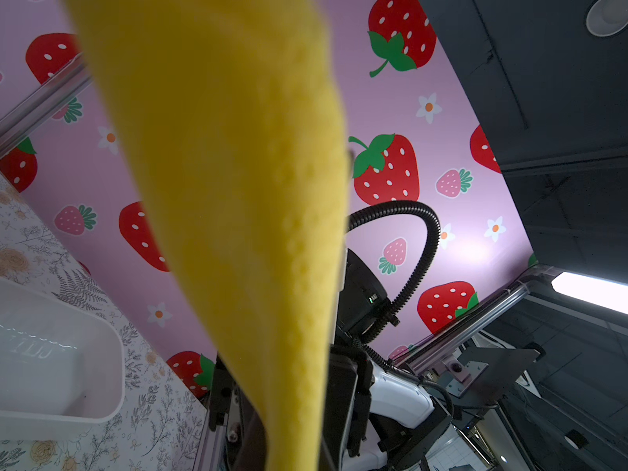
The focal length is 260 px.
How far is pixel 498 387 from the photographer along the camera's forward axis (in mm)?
605

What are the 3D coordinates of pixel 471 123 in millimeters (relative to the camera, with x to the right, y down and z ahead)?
(366, -246, 683)

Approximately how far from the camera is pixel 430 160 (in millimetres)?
679

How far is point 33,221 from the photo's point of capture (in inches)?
18.37

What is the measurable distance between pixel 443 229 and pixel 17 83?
95.7 cm

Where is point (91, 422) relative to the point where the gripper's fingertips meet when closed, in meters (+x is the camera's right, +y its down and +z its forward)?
(-0.268, 0.165, 0.199)

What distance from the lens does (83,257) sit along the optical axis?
0.56 metres

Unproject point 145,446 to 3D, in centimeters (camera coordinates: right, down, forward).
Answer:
(-28.9, 33.8, 40.6)

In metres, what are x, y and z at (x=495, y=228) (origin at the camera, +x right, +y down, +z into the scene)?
(0.462, -0.014, 0.742)

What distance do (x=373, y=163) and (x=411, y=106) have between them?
146mm

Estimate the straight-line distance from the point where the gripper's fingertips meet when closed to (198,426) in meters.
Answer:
0.62

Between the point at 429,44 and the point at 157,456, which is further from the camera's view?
the point at 429,44

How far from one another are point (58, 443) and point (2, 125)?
58.9 cm

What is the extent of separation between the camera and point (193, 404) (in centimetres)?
57.6

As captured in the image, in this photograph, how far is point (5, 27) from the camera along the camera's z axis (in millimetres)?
373

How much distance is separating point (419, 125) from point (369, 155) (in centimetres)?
13.3

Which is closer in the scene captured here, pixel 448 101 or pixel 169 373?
pixel 169 373

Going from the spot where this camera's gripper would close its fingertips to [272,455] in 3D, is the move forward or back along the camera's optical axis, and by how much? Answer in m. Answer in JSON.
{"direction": "back", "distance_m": 0.030}

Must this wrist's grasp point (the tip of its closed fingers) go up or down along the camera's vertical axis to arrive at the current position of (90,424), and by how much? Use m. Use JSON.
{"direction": "down", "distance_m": 0.168}

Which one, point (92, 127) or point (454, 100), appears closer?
point (92, 127)

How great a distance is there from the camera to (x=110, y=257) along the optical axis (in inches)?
22.60

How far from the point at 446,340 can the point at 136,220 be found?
2.792 feet

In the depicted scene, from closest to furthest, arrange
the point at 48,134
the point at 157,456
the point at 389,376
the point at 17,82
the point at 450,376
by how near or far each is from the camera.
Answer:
1. the point at 389,376
2. the point at 157,456
3. the point at 17,82
4. the point at 48,134
5. the point at 450,376

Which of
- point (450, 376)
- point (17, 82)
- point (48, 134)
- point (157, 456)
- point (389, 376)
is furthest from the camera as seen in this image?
point (450, 376)

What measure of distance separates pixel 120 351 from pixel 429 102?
2.584ft

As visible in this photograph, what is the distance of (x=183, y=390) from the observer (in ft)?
1.87

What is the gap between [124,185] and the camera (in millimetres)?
564
